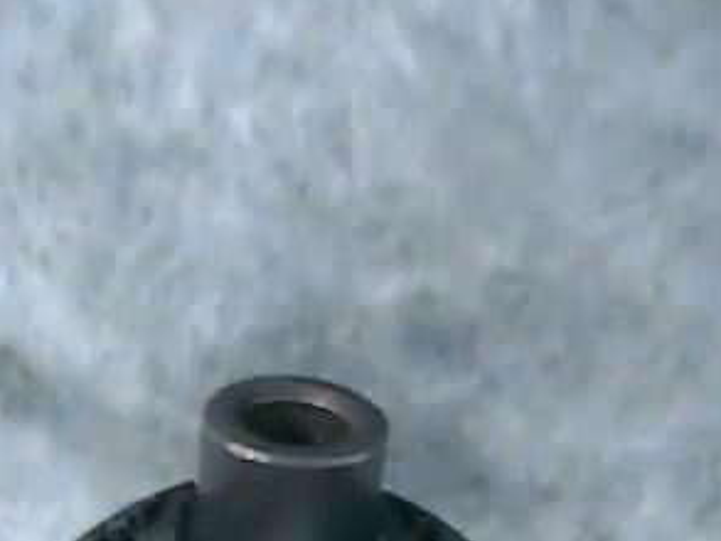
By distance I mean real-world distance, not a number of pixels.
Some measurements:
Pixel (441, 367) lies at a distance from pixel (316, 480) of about 2.5 centimeters.
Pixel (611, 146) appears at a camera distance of 11.6 centimeters.
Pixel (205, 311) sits 12.0 centimeters from the camera.
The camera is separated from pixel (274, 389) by 11.4 centimeters.
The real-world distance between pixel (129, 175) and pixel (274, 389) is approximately 2.7 centimeters.
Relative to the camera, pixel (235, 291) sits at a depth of 11.9 centimeters.
